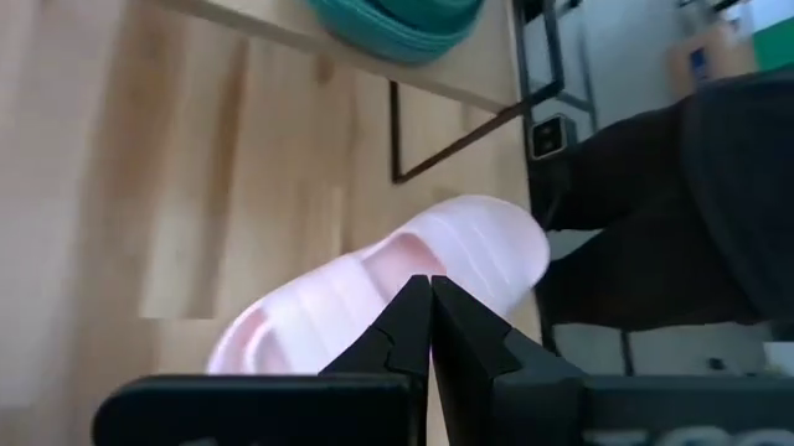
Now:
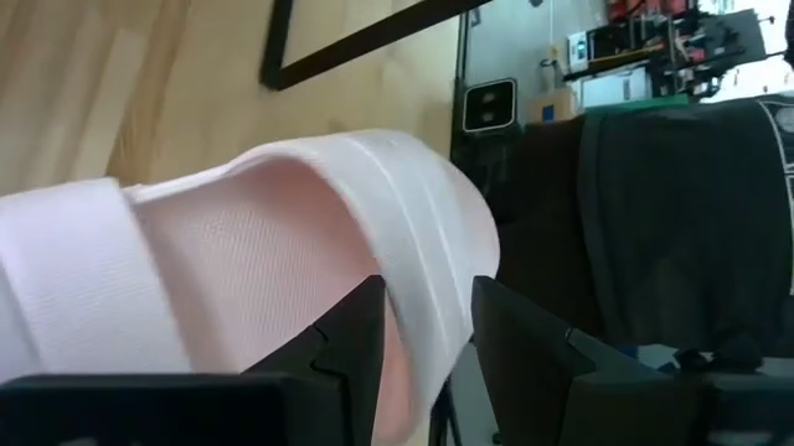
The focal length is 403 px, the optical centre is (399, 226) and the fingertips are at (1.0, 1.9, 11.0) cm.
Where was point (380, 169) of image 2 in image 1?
[447, 228]
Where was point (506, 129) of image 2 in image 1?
[564, 152]
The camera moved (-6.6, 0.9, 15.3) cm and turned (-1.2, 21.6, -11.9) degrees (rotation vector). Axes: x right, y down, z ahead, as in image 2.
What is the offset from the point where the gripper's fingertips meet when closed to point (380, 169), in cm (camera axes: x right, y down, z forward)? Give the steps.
Match in image 1: (447, 228)
Lens distortion: small
Corrected for the turn = (447, 228) rotated by (1.2, -21.6, 11.9) degrees = (293, 213)
Disparity in x = 293 - 380 = -87 px
Pixels from centre = 293 - 399 = -106 px
Depth = (focal length * move right - pixels from centre * move ahead) / disparity = (403 * (-6.6) - (-106) * 15.3) / (-87) = (-2659.8 - (-1621.8)) / (-87) = -1038 / (-87) = 11.9 cm
Right of the camera = (x - centre x) * depth / focal length = (380 - 399) * 11.9 / 403 = -0.6 cm
Down from the camera = (y - centre y) * depth / focal length = (169 - 226) * 11.9 / 403 = -1.7 cm
From the fingertips = (right, down, depth) - fingertips = (-0.6, -1.7, 11.9) - (1.0, 1.9, 11.0) = (-1.6, -3.6, 0.9) cm
Between the fingers? no
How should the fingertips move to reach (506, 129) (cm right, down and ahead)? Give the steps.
Match in image 1: (564, 152)
Lens distortion: small
Corrected for the turn = (564, 152) rotated by (1.2, -21.6, 11.9) degrees = (416, 167)
Disparity in x = 416 - 506 = -90 px
Pixels from centre = 416 - 399 = 17 px
Depth = (focal length * move right - pixels from centre * move ahead) / disparity = (403 * (-6.6) - 17 * 15.3) / (-90) = (-2659.8 - 260.1) / (-90) = -2919.9 / (-90) = 32.4 cm
Right of the camera = (x - centre x) * depth / focal length = (506 - 399) * 32.4 / 403 = 8.6 cm
Down from the camera = (y - centre y) * depth / focal length = (129 - 226) * 32.4 / 403 = -7.8 cm
From the fingertips = (right, down, depth) - fingertips = (8.6, -7.8, 32.4) - (1.0, 1.9, 11.0) = (7.6, -9.7, 21.4) cm
Between the fingers? no
